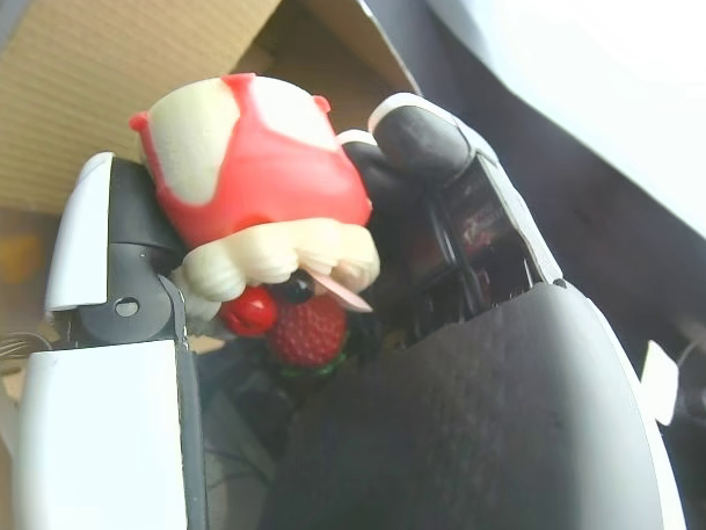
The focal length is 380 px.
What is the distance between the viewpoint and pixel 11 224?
1.046 feet

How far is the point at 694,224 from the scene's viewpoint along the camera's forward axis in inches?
14.29

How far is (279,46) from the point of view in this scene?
1.185ft

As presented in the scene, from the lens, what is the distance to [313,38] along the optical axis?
345mm

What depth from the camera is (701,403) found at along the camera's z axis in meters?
0.33
